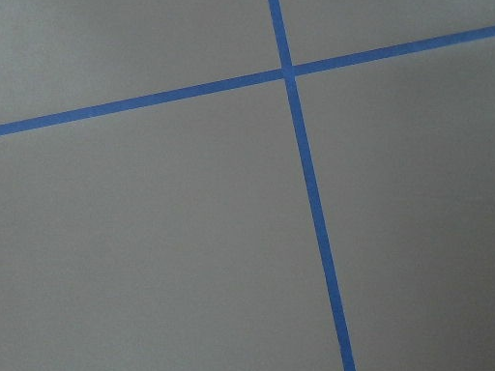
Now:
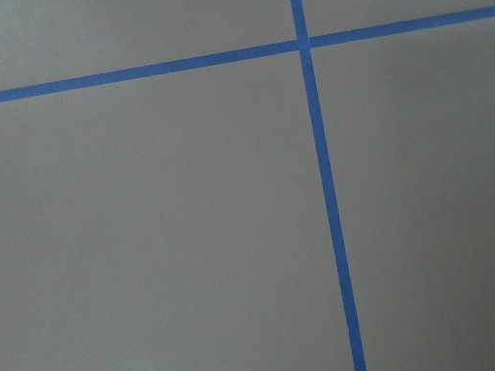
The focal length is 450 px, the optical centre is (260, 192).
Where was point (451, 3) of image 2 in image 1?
[428, 29]
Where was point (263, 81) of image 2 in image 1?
[250, 109]
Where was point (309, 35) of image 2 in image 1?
[294, 63]
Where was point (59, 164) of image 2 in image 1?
[57, 194]
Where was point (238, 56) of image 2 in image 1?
[226, 85]
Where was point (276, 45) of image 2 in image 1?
[263, 74]
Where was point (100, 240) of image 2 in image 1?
[97, 265]
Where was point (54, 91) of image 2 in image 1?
[51, 124]
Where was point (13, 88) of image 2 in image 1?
[12, 122]
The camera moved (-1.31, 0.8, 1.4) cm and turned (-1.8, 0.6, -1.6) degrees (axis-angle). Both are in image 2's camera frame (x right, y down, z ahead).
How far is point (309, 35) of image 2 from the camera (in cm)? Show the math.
Match in image 1: (294, 63)
Lens distortion: small
Corrected for the turn = (294, 63) rotated by (1.8, -0.6, 1.6) degrees = (293, 49)
Shift in x = 293 - 309 = -16 px
Pixels from centre = 293 - 260 = 33 px
Depth = (focal length * move right - pixels from centre * move ahead) / shift = (450 * (-1.31) - 33 * 1.4) / (-16) = (-589.5 - 46.2) / (-16) = -635.7 / (-16) = 39.7 cm
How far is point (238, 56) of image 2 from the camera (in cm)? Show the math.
Match in image 1: (226, 85)
Lens distortion: small
Corrected for the turn = (226, 85) rotated by (1.8, -0.6, 1.6) degrees = (224, 69)
Shift in x = 224 - 238 = -14 px
Pixels from centre = 224 - 260 = -36 px
Depth = (focal length * move right - pixels from centre * move ahead) / shift = (450 * (-1.31) - (-36) * 1.4) / (-14) = (-589.5 - (-50.4)) / (-14) = -539.1 / (-14) = 38.5 cm
